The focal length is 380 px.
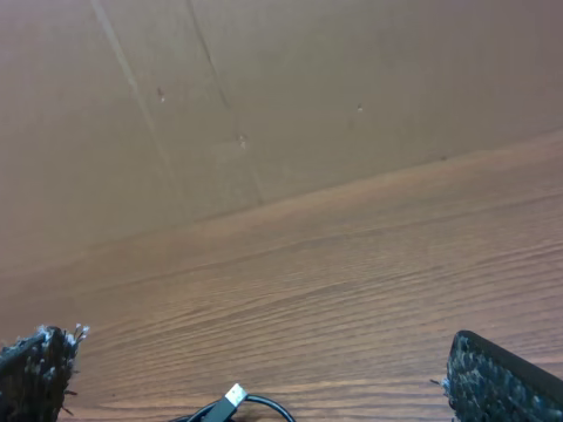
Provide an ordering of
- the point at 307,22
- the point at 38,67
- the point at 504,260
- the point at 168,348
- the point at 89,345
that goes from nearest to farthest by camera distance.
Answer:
the point at 504,260 < the point at 168,348 < the point at 89,345 < the point at 307,22 < the point at 38,67

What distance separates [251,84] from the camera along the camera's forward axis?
578 mm

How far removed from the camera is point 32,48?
23.33 inches

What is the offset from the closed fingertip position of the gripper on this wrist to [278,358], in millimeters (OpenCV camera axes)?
(1, 99, 251)

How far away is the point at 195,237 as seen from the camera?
638mm

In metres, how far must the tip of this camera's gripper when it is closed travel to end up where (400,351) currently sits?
0.252

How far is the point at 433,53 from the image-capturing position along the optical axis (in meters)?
0.528

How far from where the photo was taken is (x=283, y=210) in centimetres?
61.8

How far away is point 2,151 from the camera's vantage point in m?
0.686

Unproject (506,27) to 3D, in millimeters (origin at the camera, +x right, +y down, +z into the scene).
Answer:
(293, -240, 504)

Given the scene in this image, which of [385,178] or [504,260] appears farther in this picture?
[385,178]

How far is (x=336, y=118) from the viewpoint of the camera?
585 millimetres

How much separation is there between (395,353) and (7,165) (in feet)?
2.477

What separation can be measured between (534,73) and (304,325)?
1.517ft

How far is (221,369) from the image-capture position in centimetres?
35.5

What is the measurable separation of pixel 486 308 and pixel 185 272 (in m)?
0.377

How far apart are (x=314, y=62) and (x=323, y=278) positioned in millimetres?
316

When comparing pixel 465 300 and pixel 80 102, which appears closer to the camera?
pixel 465 300

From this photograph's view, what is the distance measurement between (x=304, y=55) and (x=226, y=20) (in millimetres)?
122

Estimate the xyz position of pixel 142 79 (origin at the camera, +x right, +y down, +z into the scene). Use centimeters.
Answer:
(-22.2, -21.0, 59.4)

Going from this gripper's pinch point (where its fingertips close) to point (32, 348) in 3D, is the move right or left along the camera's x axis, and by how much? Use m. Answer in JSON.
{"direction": "left", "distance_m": 0.049}

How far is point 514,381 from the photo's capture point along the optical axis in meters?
0.072

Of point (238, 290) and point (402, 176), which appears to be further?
point (402, 176)

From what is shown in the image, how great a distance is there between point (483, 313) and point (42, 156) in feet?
2.396

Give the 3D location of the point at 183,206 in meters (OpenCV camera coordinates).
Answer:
(-0.179, -0.008, 0.690)

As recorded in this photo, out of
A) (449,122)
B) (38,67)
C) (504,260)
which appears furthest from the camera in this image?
(38,67)

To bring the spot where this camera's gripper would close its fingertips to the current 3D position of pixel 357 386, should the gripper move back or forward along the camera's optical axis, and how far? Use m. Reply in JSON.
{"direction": "forward", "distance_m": 0.201}
